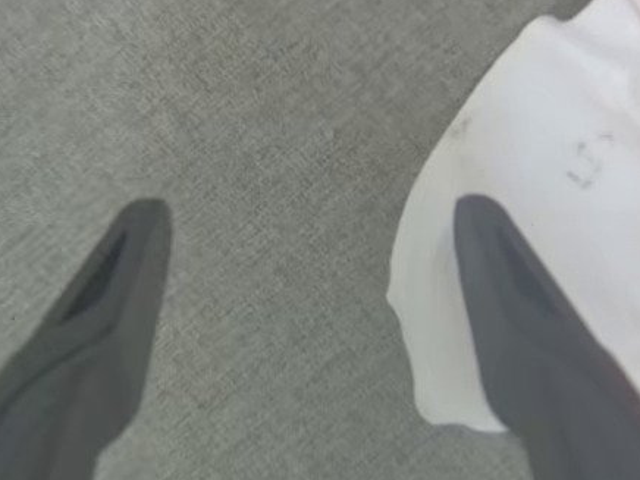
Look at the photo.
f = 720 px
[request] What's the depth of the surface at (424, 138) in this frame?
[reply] Depth: 16.8cm.
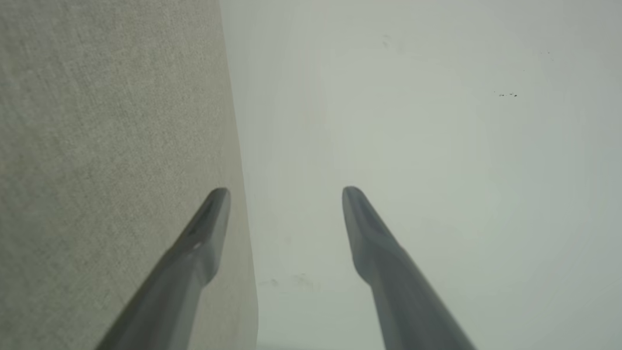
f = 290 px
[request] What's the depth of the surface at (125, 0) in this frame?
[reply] Depth: 15.3cm.
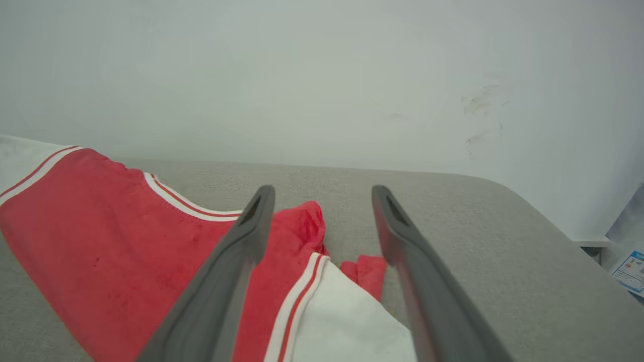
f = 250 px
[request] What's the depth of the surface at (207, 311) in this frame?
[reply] Depth: 6.0cm.
